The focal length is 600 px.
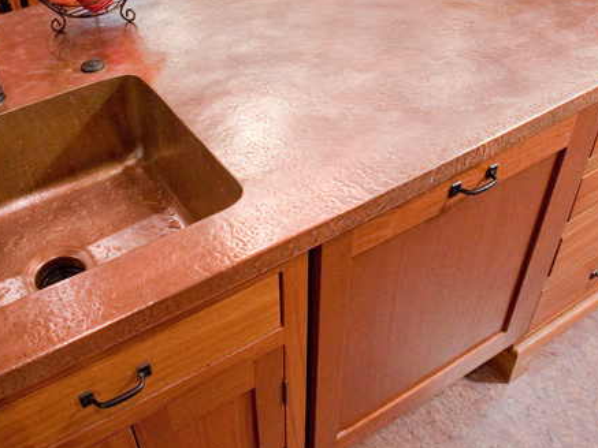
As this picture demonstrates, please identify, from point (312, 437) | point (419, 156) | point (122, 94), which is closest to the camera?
point (419, 156)

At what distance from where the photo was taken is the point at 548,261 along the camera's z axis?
146 centimetres

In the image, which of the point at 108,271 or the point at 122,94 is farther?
the point at 122,94

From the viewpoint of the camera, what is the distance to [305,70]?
1.10 meters

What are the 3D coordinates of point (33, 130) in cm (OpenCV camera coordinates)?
(-51, -18, 107)

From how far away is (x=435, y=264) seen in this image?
1.17m

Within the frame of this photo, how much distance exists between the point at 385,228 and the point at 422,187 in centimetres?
10

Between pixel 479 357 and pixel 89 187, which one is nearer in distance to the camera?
pixel 89 187

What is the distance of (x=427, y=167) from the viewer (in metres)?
0.90

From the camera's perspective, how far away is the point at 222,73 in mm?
1096

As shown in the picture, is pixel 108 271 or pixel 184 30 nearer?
pixel 108 271

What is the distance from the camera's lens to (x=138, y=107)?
3.70 ft

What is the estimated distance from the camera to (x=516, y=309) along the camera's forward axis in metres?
1.53

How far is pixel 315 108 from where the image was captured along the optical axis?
3.29ft

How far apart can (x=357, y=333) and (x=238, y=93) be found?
19.5 inches

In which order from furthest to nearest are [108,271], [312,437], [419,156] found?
1. [312,437]
2. [419,156]
3. [108,271]

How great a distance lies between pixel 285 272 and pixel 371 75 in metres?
0.41

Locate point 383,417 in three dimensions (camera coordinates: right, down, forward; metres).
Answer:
(0.18, 0.43, 1.47)

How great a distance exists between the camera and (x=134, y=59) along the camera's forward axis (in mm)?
1141

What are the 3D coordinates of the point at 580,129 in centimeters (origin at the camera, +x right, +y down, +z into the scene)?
(51, -18, 117)

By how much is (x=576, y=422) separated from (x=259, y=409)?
39.0 inches

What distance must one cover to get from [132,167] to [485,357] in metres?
0.98

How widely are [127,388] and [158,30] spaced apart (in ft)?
2.47
